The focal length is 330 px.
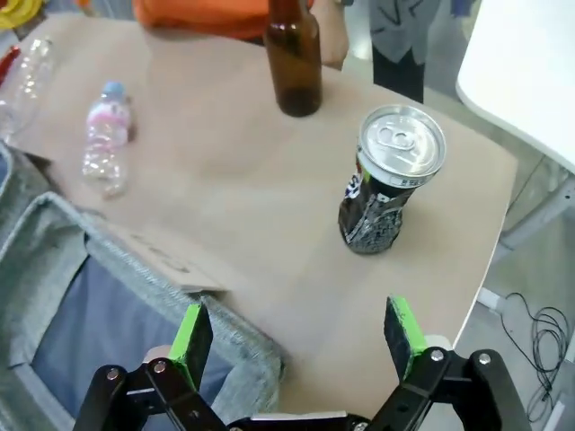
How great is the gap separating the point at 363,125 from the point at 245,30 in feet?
1.194

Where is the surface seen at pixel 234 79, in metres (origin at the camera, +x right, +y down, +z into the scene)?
(-0.070, -0.187, 0.396)

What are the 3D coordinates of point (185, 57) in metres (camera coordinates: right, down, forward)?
(-0.154, -0.246, 0.431)

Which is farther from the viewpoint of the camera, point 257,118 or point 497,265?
point 497,265

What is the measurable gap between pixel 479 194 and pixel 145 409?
1.104ft

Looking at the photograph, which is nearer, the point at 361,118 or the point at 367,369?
the point at 367,369

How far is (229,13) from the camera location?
0.414 meters

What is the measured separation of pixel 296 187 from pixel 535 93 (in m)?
0.393

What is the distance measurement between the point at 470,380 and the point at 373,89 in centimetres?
35.6

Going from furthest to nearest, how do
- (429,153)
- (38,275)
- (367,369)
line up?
(38,275)
(367,369)
(429,153)

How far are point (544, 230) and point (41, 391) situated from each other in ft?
5.689

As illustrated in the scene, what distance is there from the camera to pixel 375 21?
800mm

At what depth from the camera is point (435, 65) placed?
1.340m

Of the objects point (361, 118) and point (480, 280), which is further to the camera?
point (361, 118)

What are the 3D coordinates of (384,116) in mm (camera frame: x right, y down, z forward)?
(59, -65, 188)

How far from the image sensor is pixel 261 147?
0.346 meters

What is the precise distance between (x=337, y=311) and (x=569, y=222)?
5.287 feet

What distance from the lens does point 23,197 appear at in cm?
28.2

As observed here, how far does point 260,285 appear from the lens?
0.943 feet

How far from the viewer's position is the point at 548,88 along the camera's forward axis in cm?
36.0

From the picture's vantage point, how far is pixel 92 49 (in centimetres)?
49.4

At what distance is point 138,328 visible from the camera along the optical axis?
0.271 m

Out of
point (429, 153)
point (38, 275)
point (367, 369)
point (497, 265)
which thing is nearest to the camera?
point (429, 153)
